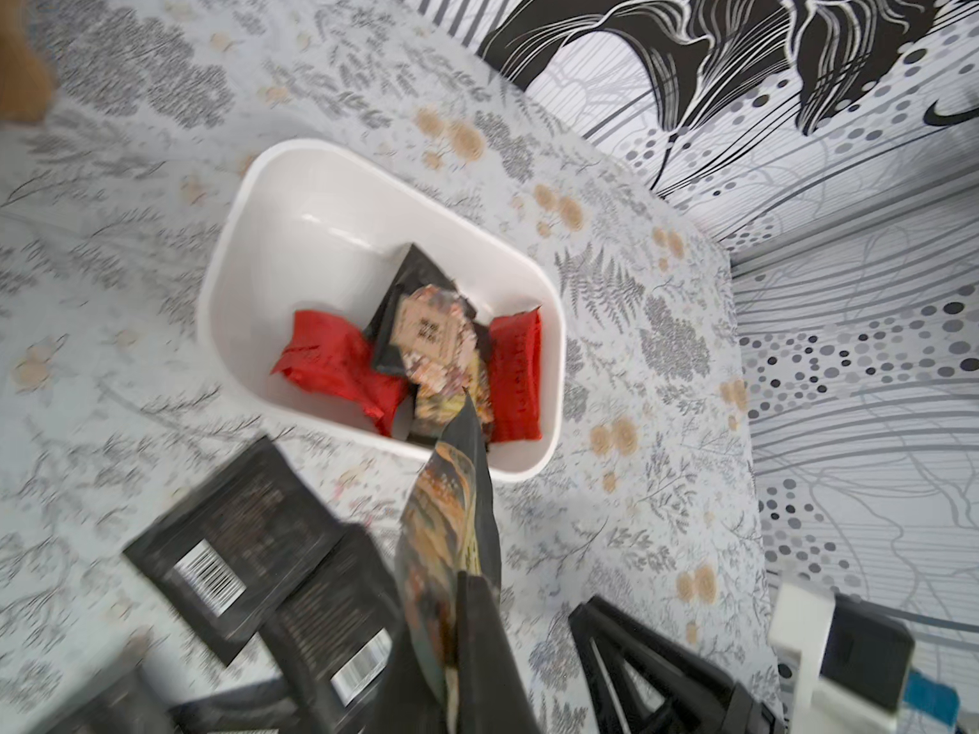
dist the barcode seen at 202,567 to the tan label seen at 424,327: 0.187 m.
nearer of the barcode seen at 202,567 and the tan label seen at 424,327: The barcode.
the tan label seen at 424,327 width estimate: 0.048 m.
